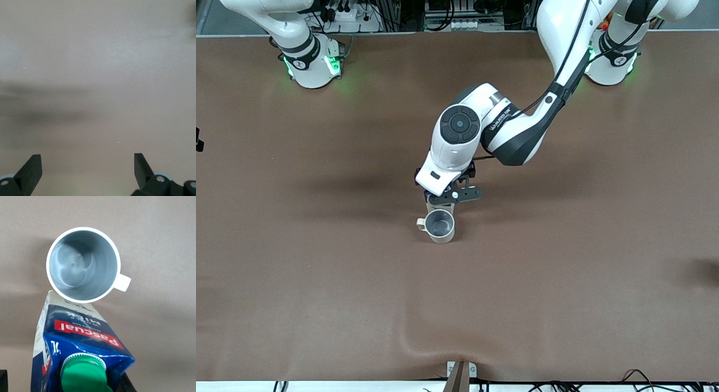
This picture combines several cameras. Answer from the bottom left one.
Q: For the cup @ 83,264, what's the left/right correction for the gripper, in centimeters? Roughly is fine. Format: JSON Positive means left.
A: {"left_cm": -3}
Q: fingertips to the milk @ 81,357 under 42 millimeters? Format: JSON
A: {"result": false}
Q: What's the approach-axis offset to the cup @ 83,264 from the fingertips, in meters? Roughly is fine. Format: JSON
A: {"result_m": 0.14}
